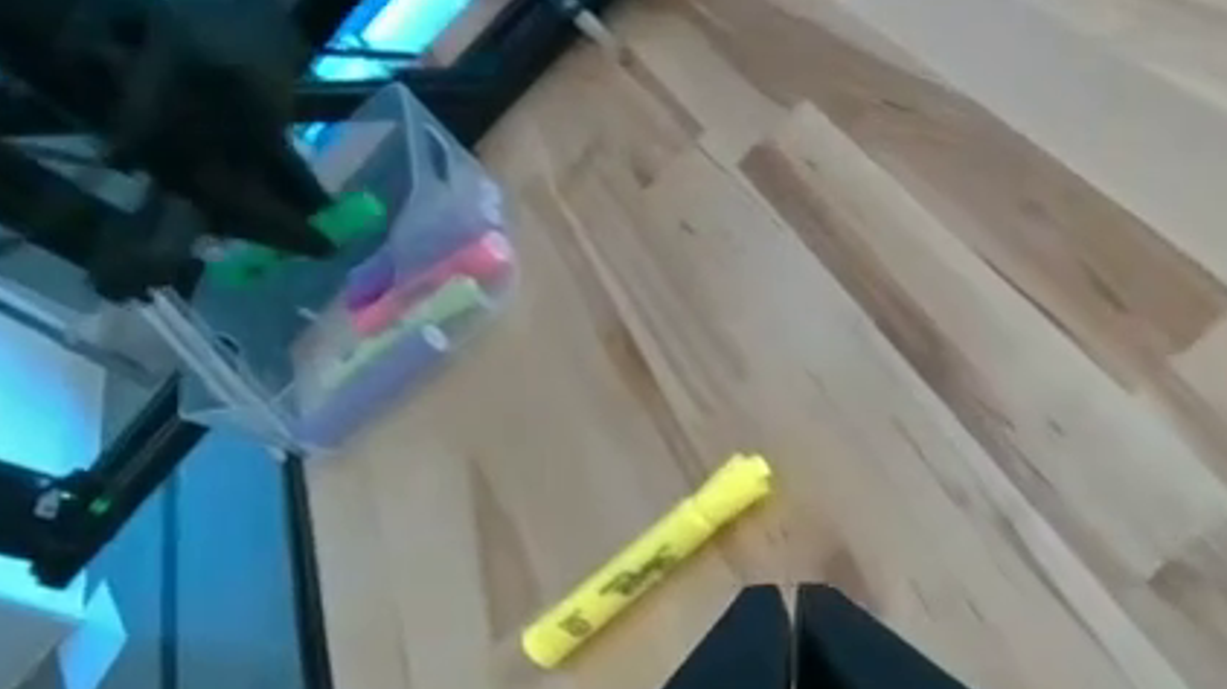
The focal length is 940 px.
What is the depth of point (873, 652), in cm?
8.5
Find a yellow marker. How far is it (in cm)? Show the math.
Position in the image: (737, 486)
Opposite edges: (530, 653), (765, 463)
Apparent span = sqrt((765 - 530)^2 + (653 - 463)^2) = 302 px
Actual span: about 12.2 cm
Depth = focal length * actual span / apparent span = 940 * 12.2 / 302 = 38.0 cm
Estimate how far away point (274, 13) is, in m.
0.415
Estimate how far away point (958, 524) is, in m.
0.306
